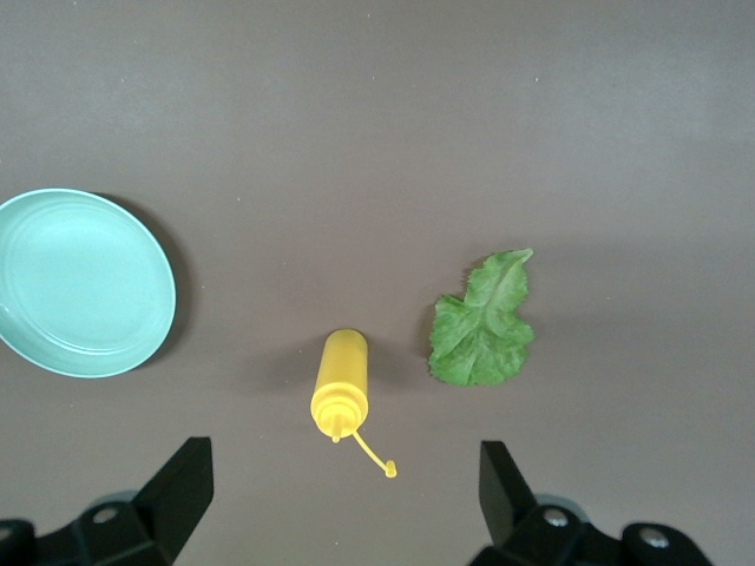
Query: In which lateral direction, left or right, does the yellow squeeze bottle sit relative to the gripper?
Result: left
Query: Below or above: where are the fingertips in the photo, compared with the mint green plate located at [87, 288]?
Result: below
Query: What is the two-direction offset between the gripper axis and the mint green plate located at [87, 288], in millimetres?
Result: 295 mm left; 20 mm up
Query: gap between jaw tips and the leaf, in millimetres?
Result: 356 mm
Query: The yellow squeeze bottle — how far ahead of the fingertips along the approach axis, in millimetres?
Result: 196 mm
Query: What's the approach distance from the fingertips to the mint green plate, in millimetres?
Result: 320 mm
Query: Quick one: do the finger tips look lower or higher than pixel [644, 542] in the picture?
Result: higher
